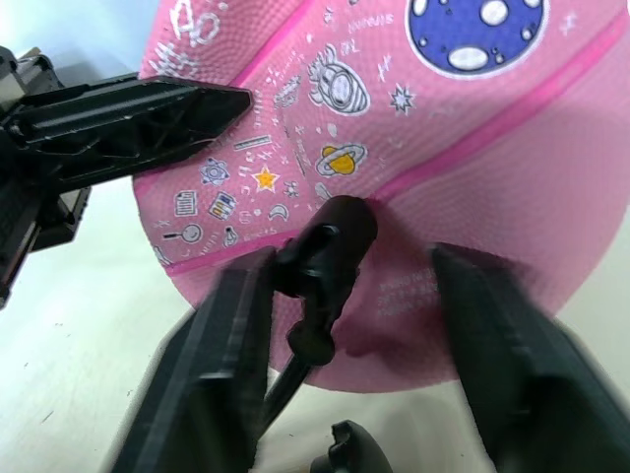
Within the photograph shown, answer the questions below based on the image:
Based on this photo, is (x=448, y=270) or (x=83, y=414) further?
(x=83, y=414)

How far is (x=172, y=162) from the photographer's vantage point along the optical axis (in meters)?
0.13

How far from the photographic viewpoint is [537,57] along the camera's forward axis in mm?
72

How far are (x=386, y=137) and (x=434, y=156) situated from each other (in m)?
0.01

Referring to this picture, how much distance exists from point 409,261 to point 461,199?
25mm

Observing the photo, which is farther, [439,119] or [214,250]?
[214,250]

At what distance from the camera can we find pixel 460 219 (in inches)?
3.66

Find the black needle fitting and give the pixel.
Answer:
[331, 246]

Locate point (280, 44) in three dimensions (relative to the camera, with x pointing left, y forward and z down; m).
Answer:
(0.010, 0.114, -0.055)

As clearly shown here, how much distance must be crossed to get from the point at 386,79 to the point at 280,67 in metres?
0.04

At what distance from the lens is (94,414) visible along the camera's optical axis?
0.730 ft

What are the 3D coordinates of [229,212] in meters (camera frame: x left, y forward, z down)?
(0.030, 0.135, -0.007)

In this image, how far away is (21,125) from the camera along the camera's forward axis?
11.2cm

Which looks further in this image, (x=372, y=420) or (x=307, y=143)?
(x=372, y=420)

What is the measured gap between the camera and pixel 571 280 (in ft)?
0.29

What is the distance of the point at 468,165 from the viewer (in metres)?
0.08

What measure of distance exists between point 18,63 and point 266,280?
12.1 cm

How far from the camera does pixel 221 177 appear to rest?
133 mm
